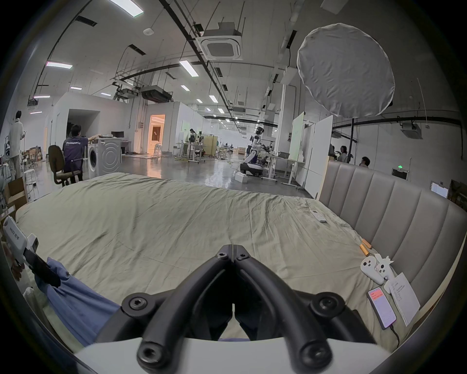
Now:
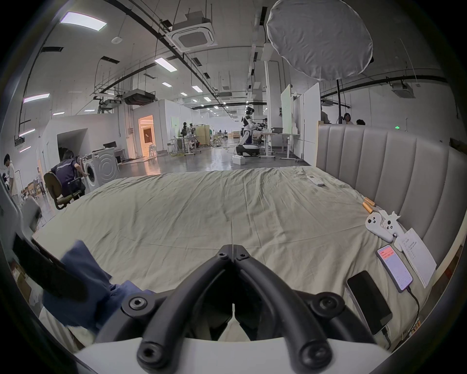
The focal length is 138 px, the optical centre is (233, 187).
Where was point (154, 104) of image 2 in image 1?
[169, 104]
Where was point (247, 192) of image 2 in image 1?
[252, 219]
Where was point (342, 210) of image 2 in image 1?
[340, 250]
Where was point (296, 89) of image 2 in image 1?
[308, 116]
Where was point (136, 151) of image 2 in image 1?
[141, 146]
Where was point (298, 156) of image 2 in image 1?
[299, 184]
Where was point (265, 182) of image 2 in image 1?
[270, 210]
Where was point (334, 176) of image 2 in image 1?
[336, 213]
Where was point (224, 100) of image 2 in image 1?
[236, 115]
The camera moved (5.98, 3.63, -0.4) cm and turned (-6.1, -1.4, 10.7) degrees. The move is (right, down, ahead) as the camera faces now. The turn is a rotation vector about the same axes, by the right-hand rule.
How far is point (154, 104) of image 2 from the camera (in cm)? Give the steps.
Same point in image 1: (169, 104)
Lens distortion: too large to triangulate
Estimated depth ≈ 557.7 cm
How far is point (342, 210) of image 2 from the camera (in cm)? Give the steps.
Same point in image 1: (340, 250)
Lens distortion: too large to triangulate
Estimated depth ≈ 43.2 cm
